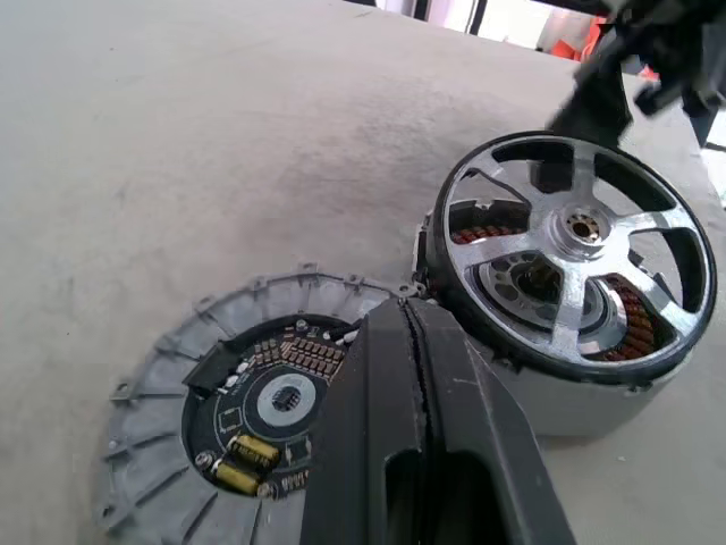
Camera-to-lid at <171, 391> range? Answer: The lid at <171, 391> sits about 0.124 metres away.
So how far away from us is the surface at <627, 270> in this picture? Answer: I'd say 0.131 metres.
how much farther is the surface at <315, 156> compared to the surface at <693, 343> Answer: Approximately 0.169 metres.
